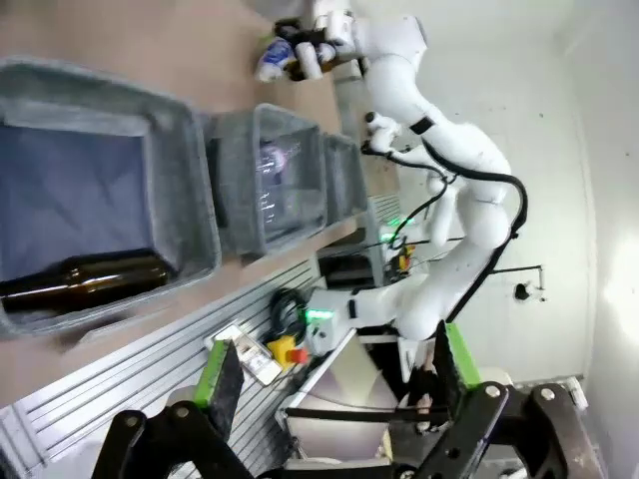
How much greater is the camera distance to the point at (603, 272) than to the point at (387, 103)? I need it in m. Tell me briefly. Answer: The gap is 2.01m.
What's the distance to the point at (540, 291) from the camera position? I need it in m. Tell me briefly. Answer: About 3.07m from the camera.
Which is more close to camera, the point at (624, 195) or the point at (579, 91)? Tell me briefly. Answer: The point at (624, 195) sits closer.
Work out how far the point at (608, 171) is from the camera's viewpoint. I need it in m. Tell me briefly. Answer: About 2.26m.
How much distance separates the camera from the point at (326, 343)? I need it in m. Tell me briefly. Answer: 1.08m or so.
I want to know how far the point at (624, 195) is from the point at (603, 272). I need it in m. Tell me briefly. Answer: Around 0.90m, point to point.
